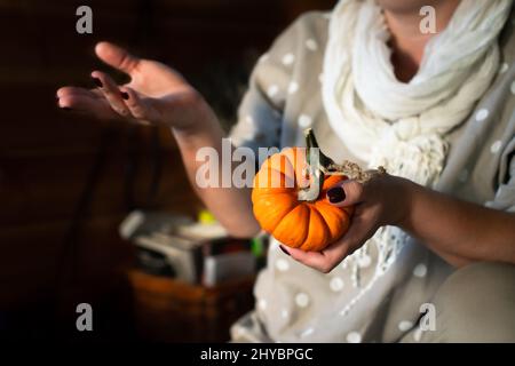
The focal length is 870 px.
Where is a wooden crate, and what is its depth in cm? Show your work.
Pixel: (187, 308)
Edges: (134, 308), (251, 308)
Size in the image = 251 − 134 = 117 px
Physical size ≈ 21.5 cm
Depth = focal length × physical size ÷ size in the image = 870 × 21.5 ÷ 117 = 159.9 cm
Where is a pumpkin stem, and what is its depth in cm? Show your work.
Pixel: (314, 168)
Edges: (311, 129), (313, 200)
Size in the image = √((313 − 311)² + (200 − 129)²) = 71 px
Physical size ≈ 6.4 cm
Depth = focal length × physical size ÷ size in the image = 870 × 6.4 ÷ 71 = 78.4 cm
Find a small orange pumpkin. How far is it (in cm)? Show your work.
Pixel: (291, 208)
Edges: (263, 162), (329, 244)
Size in the image = √((329 − 263)² + (244 − 162)²) = 105 px
Physical size ≈ 9.5 cm
Depth = focal length × physical size ÷ size in the image = 870 × 9.5 ÷ 105 = 78.7 cm
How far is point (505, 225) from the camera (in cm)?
88.7
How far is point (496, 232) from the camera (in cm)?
88.3
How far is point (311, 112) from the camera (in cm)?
109.1
